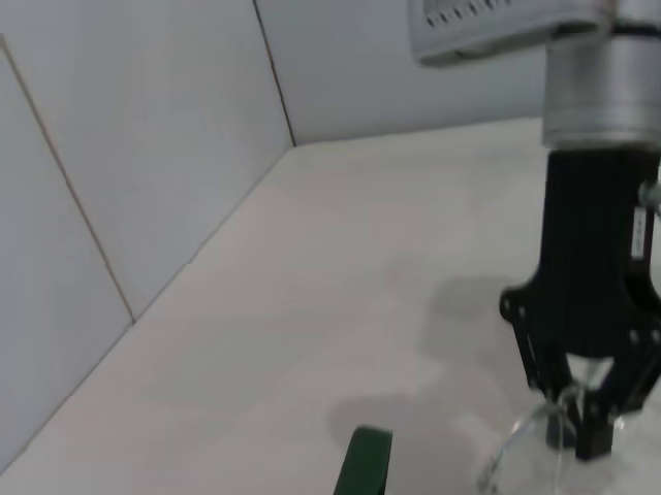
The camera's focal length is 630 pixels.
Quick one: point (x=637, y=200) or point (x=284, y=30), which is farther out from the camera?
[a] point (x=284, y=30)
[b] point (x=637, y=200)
[a]
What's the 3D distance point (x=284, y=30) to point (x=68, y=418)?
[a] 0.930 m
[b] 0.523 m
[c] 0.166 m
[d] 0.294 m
[b]
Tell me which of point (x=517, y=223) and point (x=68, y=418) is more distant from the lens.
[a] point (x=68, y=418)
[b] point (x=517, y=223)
[b]
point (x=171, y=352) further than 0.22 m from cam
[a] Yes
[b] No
[a]
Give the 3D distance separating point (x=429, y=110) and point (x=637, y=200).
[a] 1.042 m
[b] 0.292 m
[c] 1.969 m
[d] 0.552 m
[d]
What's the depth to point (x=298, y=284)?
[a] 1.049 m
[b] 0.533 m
[b]
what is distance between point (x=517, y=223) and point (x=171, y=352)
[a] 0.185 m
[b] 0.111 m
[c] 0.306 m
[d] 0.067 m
[c]
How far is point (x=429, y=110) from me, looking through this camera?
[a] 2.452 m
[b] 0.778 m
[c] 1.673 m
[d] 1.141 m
[b]
